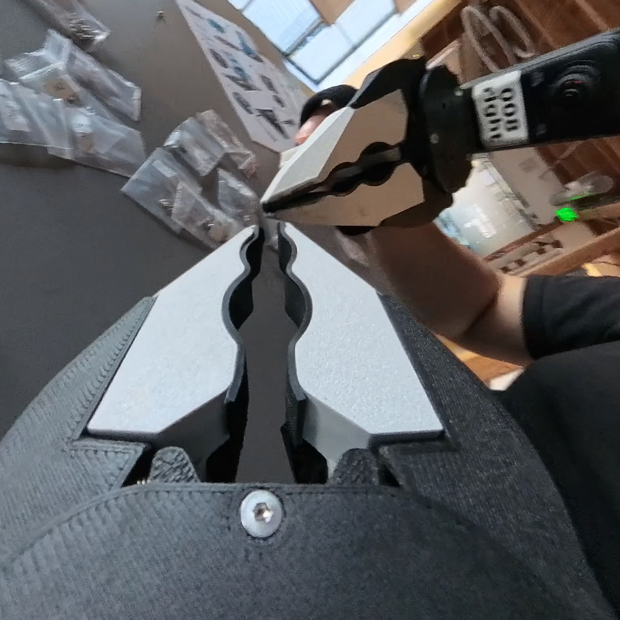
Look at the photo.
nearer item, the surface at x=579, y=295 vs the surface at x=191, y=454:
surface at x=191, y=454
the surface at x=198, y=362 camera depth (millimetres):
77
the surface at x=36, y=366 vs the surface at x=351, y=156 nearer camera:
surface at x=36, y=366
